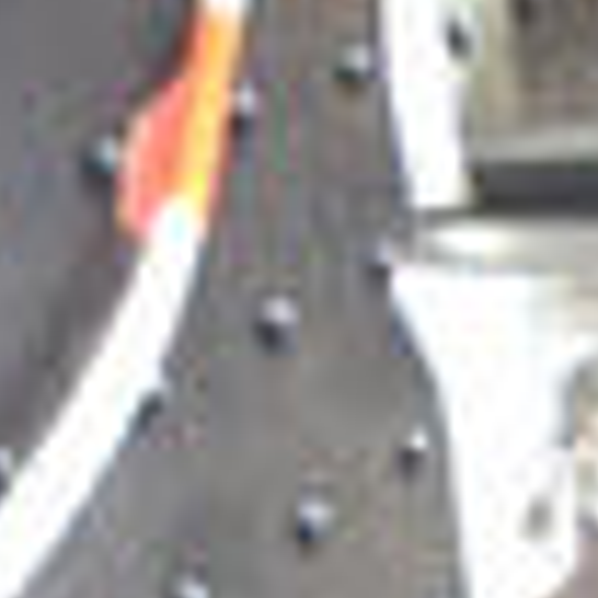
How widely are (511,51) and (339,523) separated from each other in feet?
0.235

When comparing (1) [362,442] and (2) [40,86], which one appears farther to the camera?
(1) [362,442]

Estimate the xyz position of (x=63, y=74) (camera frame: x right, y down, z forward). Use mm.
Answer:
(-31, -22, 158)

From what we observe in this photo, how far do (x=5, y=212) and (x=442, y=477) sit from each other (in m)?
0.090

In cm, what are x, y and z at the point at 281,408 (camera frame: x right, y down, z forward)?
(-0.3, 1.2, 18.4)

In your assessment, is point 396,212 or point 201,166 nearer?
point 201,166

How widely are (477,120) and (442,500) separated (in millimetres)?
49

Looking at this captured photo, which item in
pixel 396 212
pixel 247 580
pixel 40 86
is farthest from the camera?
pixel 396 212

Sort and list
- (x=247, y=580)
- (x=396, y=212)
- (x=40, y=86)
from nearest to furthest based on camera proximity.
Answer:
1. (x=40, y=86)
2. (x=247, y=580)
3. (x=396, y=212)

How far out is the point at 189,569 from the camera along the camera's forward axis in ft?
0.566

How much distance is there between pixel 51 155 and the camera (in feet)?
0.514

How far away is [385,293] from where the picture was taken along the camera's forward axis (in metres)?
0.199

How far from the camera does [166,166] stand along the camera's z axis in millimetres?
166

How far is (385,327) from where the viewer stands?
0.653 ft

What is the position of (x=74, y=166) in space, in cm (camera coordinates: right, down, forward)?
(-3.0, -1.3, 15.9)

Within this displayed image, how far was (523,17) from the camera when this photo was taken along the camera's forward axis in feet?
0.739

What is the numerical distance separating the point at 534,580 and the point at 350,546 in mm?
47

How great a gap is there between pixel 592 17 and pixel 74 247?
12.6cm

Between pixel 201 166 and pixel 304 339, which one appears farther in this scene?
pixel 304 339

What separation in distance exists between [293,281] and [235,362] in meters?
0.014

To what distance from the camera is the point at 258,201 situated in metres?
0.181

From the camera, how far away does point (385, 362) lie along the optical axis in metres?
0.199

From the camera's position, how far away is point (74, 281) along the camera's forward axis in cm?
15.9
